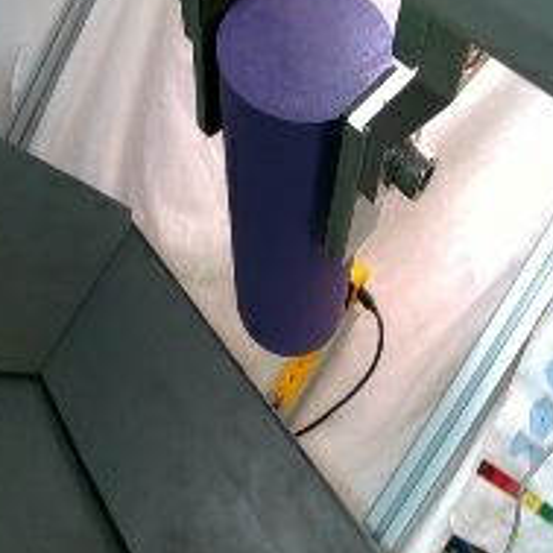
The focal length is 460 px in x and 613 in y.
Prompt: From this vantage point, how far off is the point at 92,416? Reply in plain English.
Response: Seen from the camera, the point at 92,416 lies at a depth of 53.2 centimetres.

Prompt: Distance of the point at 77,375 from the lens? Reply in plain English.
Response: The camera sees the point at 77,375 at a depth of 55.8 centimetres.

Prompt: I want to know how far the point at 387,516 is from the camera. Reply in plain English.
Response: The camera depth at the point at 387,516 is 56.0 centimetres.

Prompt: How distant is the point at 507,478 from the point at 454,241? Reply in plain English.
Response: From the point at 454,241 to the point at 507,478 it is 22.1 centimetres.

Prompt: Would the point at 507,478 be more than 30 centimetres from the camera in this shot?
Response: yes

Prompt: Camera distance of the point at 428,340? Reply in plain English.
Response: The depth of the point at 428,340 is 60.0 centimetres.

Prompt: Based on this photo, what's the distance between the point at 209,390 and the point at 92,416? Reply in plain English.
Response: The direct distance between the point at 209,390 and the point at 92,416 works out to 14.1 centimetres.

